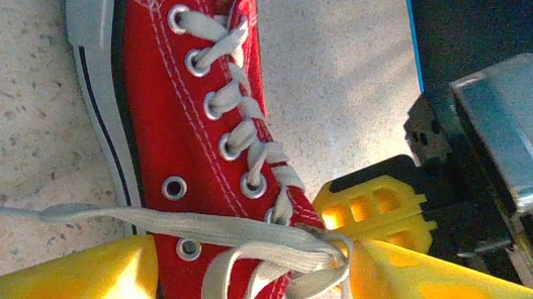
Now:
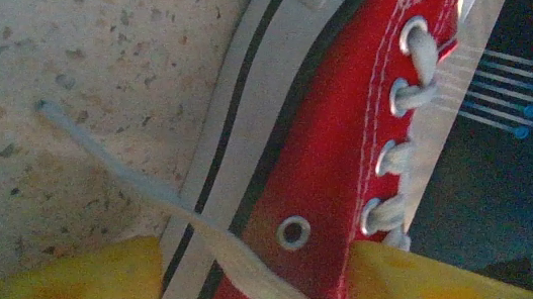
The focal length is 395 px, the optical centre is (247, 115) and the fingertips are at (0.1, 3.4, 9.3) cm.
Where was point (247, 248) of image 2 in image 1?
[154, 210]
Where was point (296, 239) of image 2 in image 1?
[179, 190]
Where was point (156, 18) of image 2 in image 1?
[11, 117]
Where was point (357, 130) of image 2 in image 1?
[176, 103]
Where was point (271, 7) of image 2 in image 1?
[82, 61]
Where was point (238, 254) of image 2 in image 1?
[149, 213]
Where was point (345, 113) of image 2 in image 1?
[159, 98]
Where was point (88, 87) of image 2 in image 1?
out of view
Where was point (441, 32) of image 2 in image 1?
out of view
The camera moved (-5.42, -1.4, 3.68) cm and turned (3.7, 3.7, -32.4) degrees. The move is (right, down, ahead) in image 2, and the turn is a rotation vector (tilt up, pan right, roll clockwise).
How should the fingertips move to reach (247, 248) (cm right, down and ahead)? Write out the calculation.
In image 1: (154, 210)
Lens distortion: small
With the camera's turn undone = (154, 210) rotated by (-3.7, -3.7, 32.4) degrees = (81, 164)
Parallax in x = 81 - 247 = -166 px
Pixels from centre = 81 - 247 = -166 px
Depth = (focal length * move right - pixels from centre * move ahead) / parallax = (395 * (-5.42) - (-166) * 3.68) / (-166) = (-2140.9 - (-610.88)) / (-166) = -1530.02 / (-166) = 9.2 cm
Right of the camera = (x - centre x) * depth / focal length = (247 - 247) * 9.2 / 395 = 0.0 cm
Down from the camera = (y - centre y) * depth / focal length = (248 - 115) * 9.2 / 395 = 3.1 cm
From the fingertips = (right, down, depth) - fingertips = (0.0, 3.1, 9.2) - (0.1, 3.4, 9.3) = (-0.1, -0.3, -0.1) cm
Between the fingers? yes
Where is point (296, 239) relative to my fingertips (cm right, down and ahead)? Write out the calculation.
In image 1: (179, 190)
Lens distortion: small
With the camera's turn undone = (179, 190) rotated by (-3.7, -3.7, 32.4) degrees = (115, 160)
Parallax in x = 115 - 296 = -181 px
Pixels from centre = 115 - 247 = -132 px
Depth = (focal length * move right - pixels from centre * move ahead) / parallax = (395 * (-5.42) - (-132) * 3.68) / (-181) = (-2140.9 - (-485.76)) / (-181) = -1655.14 / (-181) = 9.1 cm
Right of the camera = (x - centre x) * depth / focal length = (296 - 247) * 9.1 / 395 = 1.1 cm
Down from the camera = (y - centre y) * depth / focal length = (239 - 115) * 9.1 / 395 = 2.9 cm
From the fingertips = (right, down, depth) - fingertips = (1.1, 2.9, 9.1) - (0.1, 3.4, 9.3) = (1.0, -0.5, -0.2) cm
Between the fingers? yes
